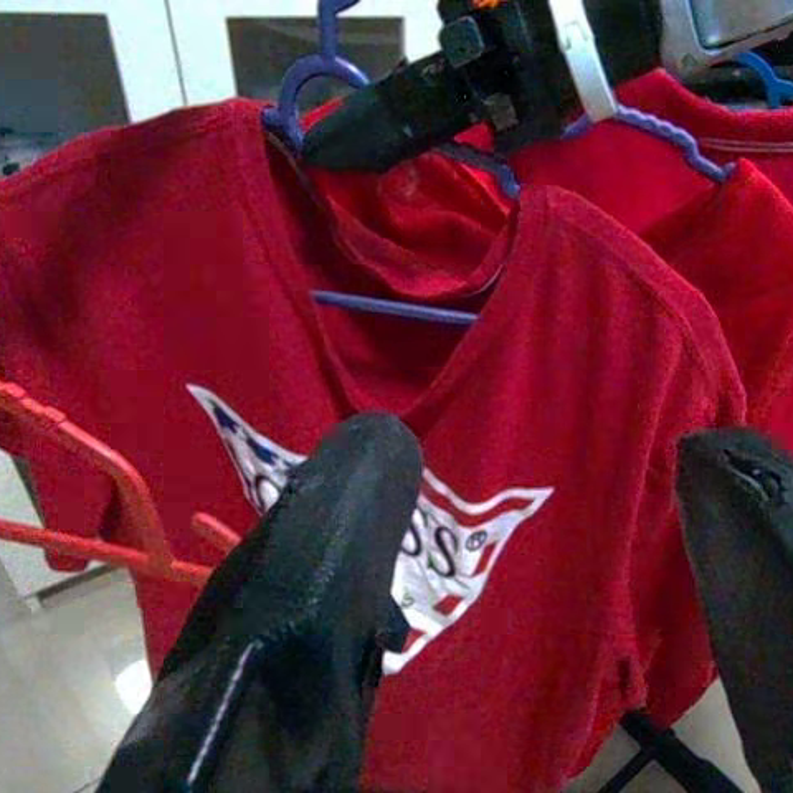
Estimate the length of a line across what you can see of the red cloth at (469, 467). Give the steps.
Physical span: about 37.5 cm
Opposite edges: (154, 120), (647, 663)
Span in the image = sqrt((647 - 154)^2 + (663 - 120)^2) = 733 px
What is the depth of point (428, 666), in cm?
43.5
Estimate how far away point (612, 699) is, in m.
0.409
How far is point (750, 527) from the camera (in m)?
0.076
